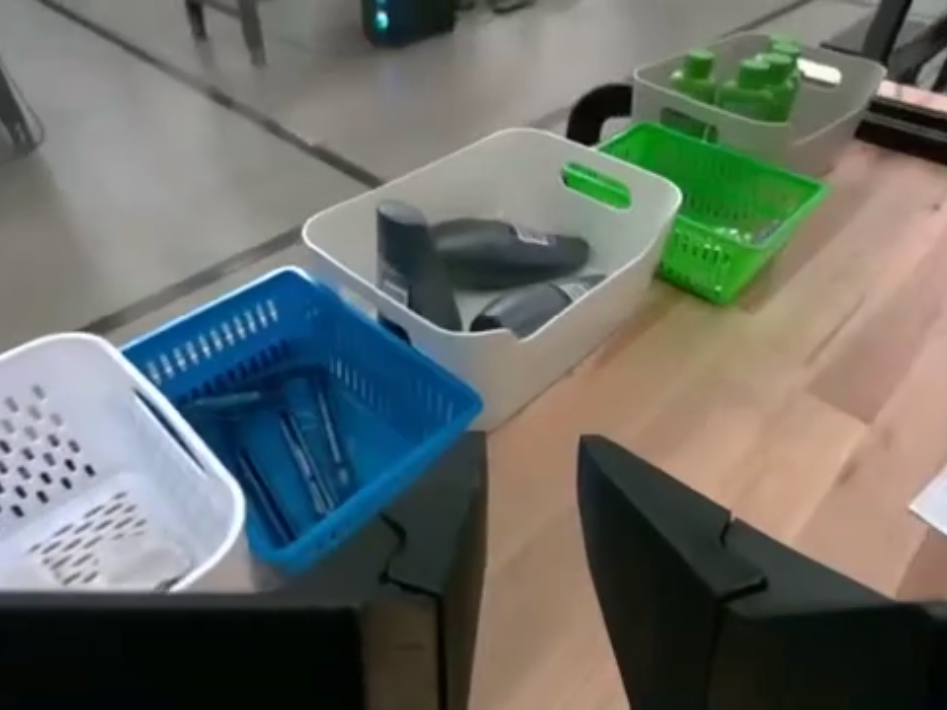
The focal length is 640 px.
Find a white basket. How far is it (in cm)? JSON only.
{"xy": [498, 178], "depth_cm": 44.5}
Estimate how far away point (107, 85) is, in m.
2.968
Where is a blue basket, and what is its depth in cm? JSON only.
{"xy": [279, 326], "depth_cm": 36.4}
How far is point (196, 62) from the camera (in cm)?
323.9
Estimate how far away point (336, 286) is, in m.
0.334
